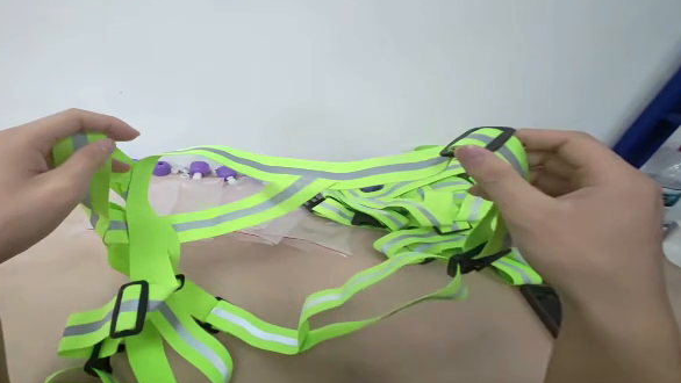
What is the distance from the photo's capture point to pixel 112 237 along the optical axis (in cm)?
25.4

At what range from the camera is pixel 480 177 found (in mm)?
252

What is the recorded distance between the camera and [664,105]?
0.800 meters

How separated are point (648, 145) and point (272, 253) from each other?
2.370 ft

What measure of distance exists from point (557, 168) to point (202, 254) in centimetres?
40.3

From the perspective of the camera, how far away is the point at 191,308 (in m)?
0.403

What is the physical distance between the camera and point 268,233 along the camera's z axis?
0.555 m

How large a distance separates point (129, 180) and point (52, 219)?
114mm

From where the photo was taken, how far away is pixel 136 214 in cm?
26.9

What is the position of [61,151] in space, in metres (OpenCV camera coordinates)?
(-0.172, -0.029, 0.186)

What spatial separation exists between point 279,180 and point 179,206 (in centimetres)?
31.0

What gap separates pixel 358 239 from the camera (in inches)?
24.37

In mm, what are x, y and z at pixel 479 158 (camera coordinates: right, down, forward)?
(76, -28, 252)

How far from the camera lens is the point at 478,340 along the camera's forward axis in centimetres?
49.4

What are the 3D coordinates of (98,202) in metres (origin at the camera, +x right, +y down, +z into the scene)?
(-0.168, 0.016, 0.225)

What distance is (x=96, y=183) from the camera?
217mm
